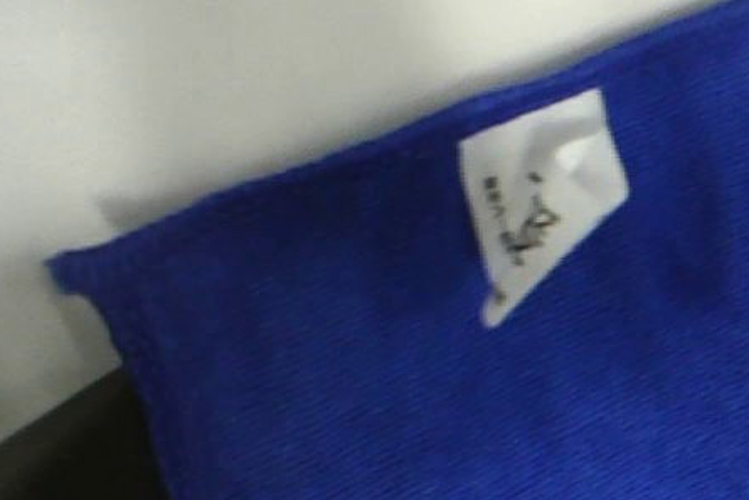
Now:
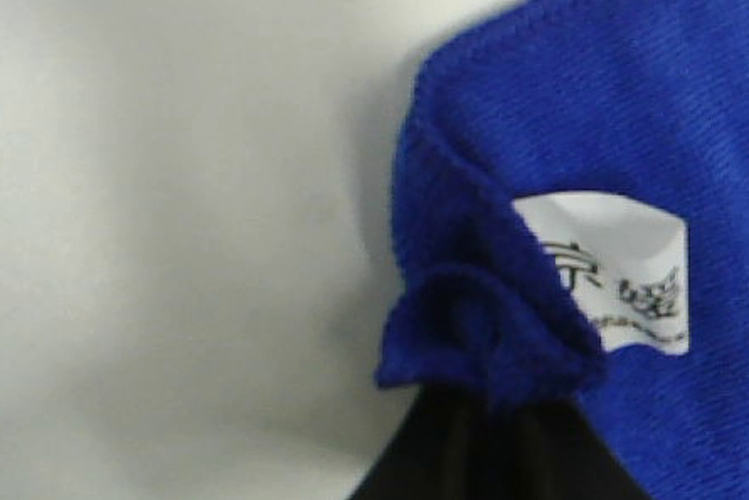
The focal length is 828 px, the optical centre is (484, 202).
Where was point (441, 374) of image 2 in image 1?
on the gripper
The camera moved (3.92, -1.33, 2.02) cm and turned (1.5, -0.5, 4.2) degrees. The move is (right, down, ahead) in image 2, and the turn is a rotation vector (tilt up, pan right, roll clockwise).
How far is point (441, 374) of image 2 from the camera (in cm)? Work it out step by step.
Match in image 1: it moves with the camera, so can't triangulate
Estimated depth ≈ 10.9 cm
